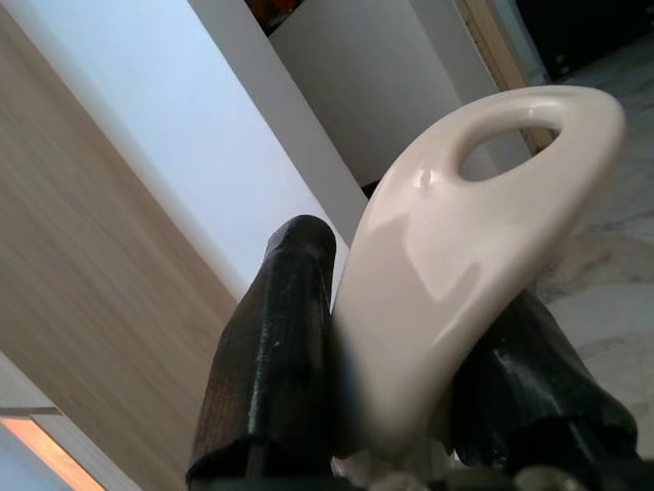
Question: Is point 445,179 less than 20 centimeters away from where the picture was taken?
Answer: Yes.

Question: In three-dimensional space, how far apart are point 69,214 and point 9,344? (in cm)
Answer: 28.8 centimeters.

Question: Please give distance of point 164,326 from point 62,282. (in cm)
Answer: 23.9 centimeters.

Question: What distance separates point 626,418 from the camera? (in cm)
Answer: 6.7 centimeters.

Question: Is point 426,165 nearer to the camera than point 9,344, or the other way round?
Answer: Point 426,165.

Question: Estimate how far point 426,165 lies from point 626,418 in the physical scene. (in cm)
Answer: 5.3 centimeters.

